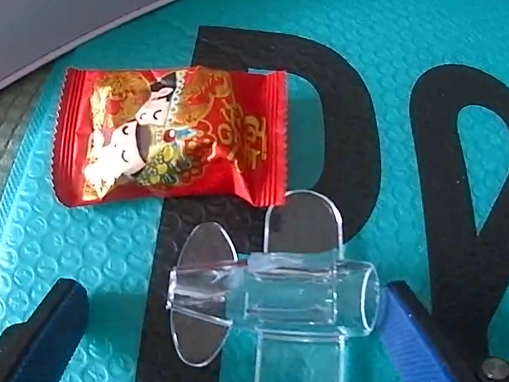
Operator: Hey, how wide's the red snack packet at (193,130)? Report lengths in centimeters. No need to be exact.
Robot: 4 cm
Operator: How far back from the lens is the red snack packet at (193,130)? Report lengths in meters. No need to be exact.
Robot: 0.12 m
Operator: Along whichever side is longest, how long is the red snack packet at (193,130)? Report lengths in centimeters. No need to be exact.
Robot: 8 cm
